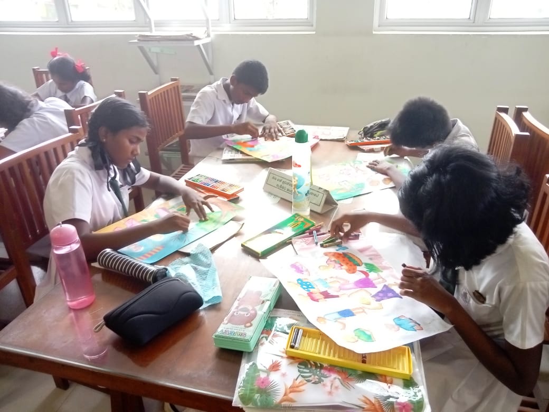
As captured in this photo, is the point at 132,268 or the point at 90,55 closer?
the point at 132,268

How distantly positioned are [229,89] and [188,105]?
34.9 inches

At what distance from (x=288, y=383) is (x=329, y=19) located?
7.51 ft

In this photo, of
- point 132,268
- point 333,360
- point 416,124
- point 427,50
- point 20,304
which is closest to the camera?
point 333,360

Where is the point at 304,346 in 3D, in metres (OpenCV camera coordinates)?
(0.05, 0.23, 0.69)

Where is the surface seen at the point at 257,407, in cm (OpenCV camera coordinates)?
(-2, 29, 60)

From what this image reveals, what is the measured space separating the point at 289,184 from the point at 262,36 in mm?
1646

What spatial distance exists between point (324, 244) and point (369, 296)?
218 mm

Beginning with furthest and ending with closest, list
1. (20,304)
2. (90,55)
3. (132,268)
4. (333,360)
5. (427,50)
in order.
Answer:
(90,55) > (427,50) > (20,304) > (132,268) > (333,360)

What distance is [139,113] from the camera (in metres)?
1.28

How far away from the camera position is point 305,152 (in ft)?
3.63

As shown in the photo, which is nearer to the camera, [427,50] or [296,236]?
[296,236]

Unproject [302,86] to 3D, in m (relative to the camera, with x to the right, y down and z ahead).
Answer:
(0.18, -0.76, 2.66)

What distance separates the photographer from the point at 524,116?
1.55 meters

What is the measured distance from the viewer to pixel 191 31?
8.57 feet

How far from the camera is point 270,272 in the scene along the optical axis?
921 mm

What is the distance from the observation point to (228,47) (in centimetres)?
267

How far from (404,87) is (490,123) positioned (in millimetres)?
566

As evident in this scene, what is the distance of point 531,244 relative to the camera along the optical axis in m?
0.78

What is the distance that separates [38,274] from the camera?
1578 millimetres

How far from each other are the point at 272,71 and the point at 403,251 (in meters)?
1.95

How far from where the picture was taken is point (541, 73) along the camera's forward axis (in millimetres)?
2350

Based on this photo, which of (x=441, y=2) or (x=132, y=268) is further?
(x=441, y=2)
